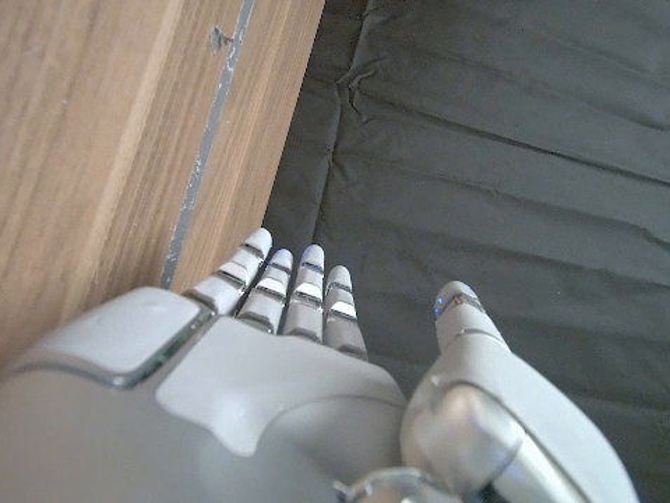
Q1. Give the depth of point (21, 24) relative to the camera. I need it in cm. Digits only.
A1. 9.6

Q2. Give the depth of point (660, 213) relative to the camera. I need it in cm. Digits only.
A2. 55.0

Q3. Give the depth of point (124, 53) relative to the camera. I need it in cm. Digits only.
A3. 13.8

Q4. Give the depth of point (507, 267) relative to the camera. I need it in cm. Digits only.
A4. 52.3

